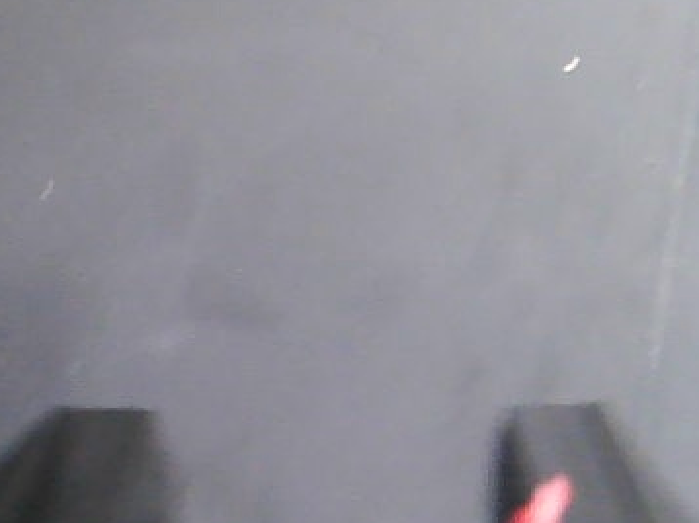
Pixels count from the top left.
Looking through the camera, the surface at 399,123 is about 261 mm away.
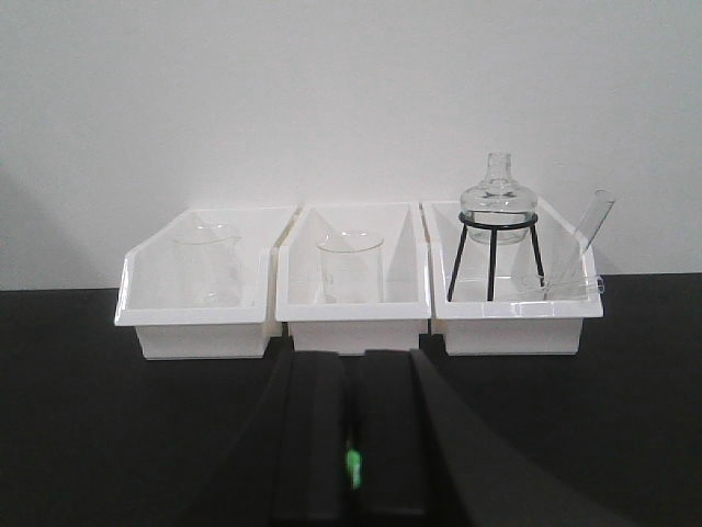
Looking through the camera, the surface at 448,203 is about 708 mm away.
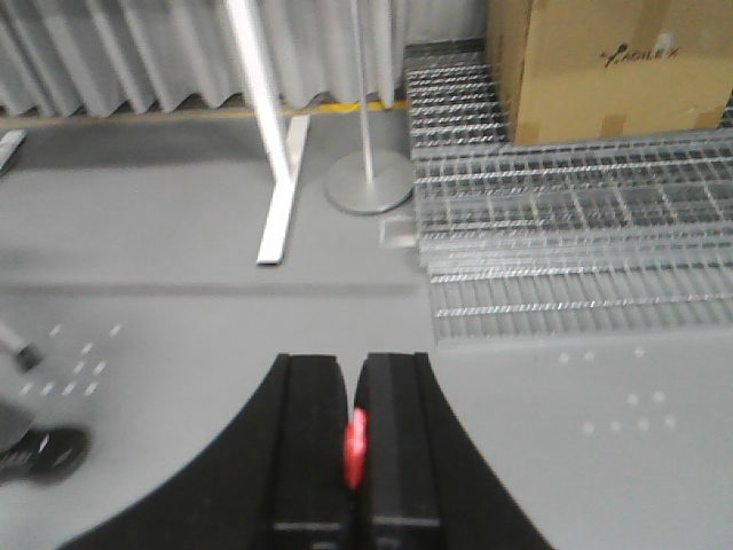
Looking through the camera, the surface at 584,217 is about 1290 mm away.
